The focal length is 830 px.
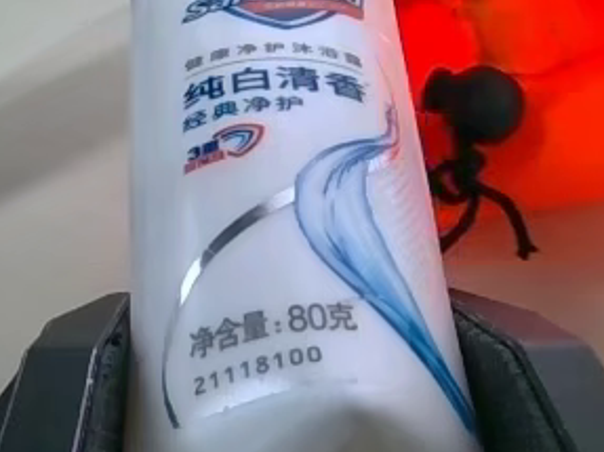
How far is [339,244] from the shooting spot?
7.9cm

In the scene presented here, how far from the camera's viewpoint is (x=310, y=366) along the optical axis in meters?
0.069

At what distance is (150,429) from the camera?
7.2cm

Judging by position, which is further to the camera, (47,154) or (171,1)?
(47,154)

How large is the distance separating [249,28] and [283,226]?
0.031m

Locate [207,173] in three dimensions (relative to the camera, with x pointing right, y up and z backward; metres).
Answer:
(-0.010, 0.005, -0.086)

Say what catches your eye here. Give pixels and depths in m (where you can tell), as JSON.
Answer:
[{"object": "knotted black cord", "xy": [474, 156]}, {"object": "white tube", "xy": [287, 263], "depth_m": 0.076}]

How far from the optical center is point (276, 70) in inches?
3.67

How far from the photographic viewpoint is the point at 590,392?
0.226ft

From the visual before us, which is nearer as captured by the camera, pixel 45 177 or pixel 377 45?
pixel 377 45

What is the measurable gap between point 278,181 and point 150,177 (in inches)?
0.65

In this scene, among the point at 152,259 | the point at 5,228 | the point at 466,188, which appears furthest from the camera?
the point at 5,228

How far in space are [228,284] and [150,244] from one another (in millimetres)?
14

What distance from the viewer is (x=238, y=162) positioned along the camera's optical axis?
8.5 centimetres

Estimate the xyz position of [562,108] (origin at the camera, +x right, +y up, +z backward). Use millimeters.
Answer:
(50, 23, -169)

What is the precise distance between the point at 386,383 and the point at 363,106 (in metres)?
0.036

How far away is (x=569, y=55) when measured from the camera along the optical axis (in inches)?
6.66

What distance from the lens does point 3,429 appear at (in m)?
0.064
